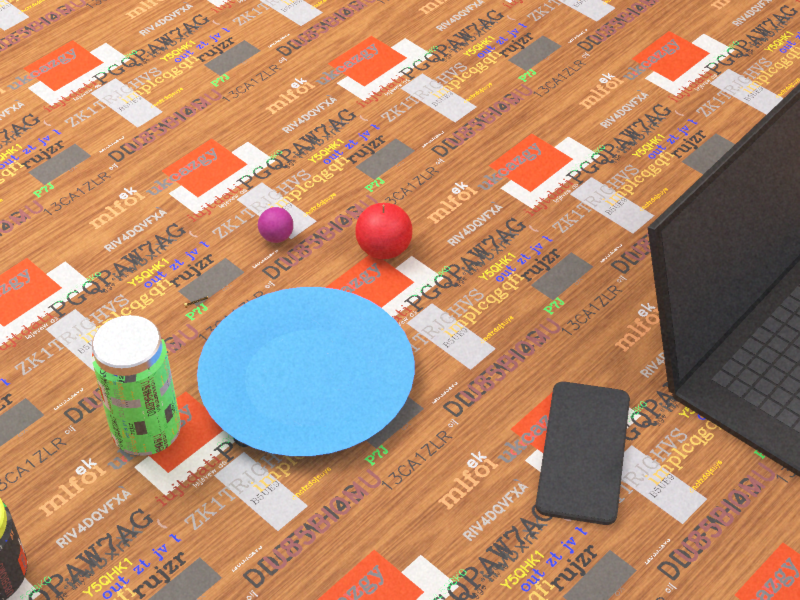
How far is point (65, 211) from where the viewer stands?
166.0 cm

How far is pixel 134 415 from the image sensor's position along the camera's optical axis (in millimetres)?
1378

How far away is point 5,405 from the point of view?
1.476 metres

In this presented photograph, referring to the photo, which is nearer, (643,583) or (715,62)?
(643,583)

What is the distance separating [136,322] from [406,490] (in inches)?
11.95

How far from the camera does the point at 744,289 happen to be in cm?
150.9

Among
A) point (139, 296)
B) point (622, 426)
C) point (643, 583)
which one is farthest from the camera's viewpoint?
point (139, 296)

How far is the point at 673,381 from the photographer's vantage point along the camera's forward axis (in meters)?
1.457

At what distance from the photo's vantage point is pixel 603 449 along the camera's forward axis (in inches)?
56.11

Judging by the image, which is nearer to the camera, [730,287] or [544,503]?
[544,503]

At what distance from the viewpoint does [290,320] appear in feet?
5.046

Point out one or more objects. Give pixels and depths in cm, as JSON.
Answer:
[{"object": "ball", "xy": [275, 224], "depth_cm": 159.6}, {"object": "phone", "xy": [583, 453], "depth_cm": 142.2}]

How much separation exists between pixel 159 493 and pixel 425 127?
587 millimetres

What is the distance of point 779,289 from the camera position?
1.558 m

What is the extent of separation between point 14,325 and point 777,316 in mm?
806

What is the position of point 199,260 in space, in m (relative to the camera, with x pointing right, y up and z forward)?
(-0.221, 0.044, 1.608)

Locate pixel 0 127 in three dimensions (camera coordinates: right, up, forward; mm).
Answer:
(-482, 208, 1756)

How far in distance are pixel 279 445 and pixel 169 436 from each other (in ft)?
0.356
